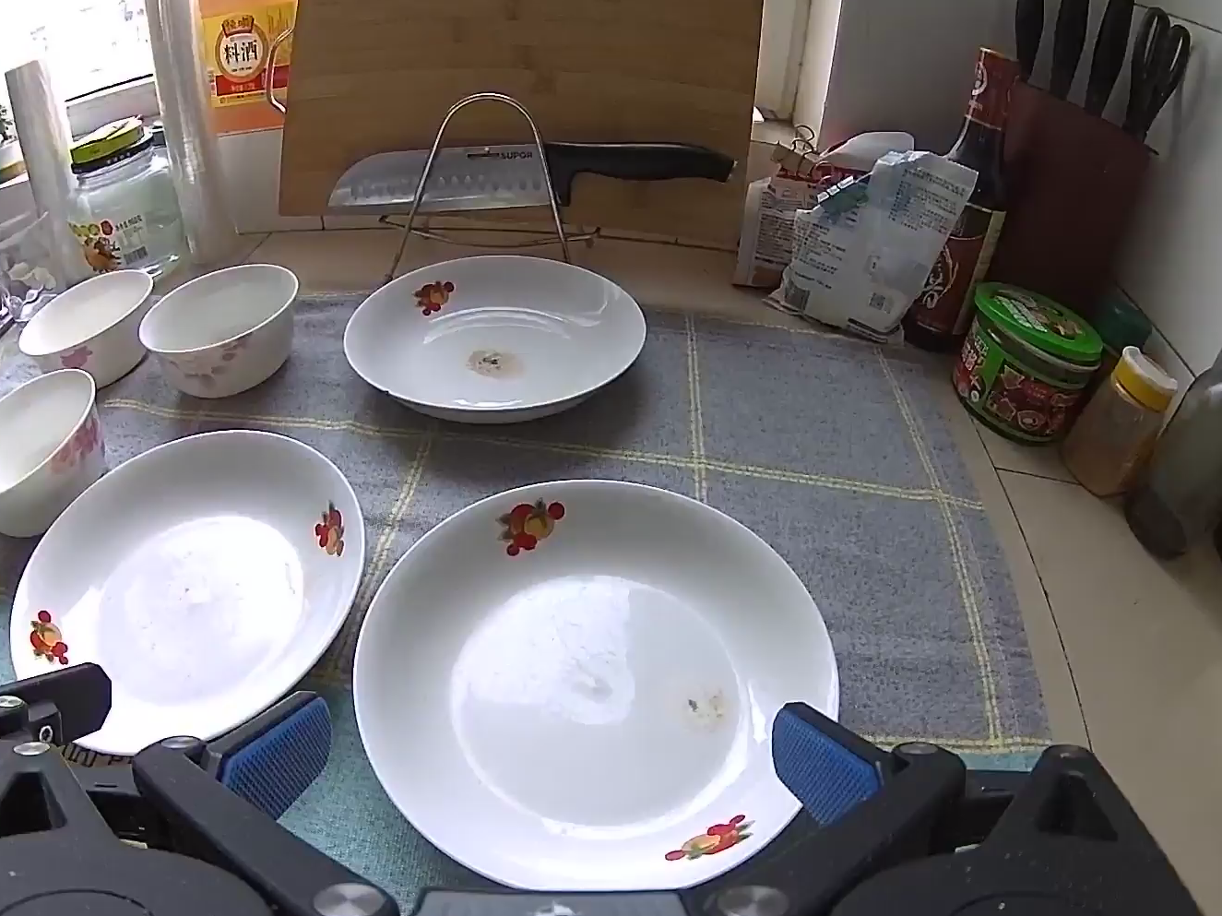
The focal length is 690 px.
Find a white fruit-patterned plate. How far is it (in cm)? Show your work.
Pixel: (471, 338)
Opposite edges: (344, 339), (644, 339)
Span in pixels = 644 − 344 = 300 px
Actual span ≈ 17.6 cm
Distance from the camera = focal length × actual span / span in pixels = 690 × 17.6 / 300 = 40.5 cm
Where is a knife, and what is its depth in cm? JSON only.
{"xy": [471, 175], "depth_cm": 43.0}
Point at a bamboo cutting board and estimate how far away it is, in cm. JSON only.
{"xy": [620, 29], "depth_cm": 37.8}
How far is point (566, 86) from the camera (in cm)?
40.1
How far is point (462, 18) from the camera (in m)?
0.383
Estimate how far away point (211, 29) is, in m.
0.419
